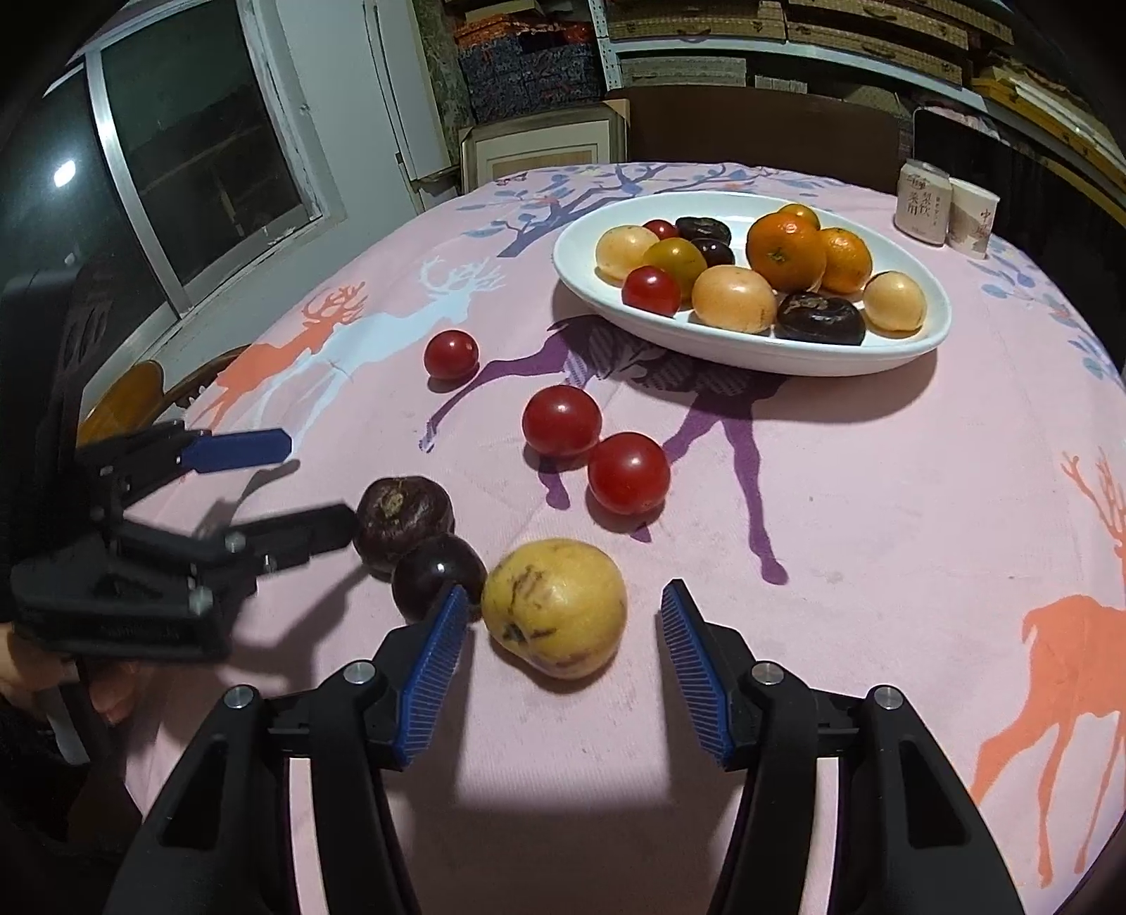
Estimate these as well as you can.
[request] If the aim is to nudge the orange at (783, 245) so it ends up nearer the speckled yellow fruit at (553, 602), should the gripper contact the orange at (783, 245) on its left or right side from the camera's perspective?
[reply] right
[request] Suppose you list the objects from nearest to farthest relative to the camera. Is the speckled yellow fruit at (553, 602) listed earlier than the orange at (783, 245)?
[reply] yes
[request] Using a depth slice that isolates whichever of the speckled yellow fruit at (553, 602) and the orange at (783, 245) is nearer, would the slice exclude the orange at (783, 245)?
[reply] yes
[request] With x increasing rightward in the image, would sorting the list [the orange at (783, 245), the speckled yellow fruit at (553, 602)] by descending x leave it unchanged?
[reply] yes
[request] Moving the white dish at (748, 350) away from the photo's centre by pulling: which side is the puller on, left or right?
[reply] right
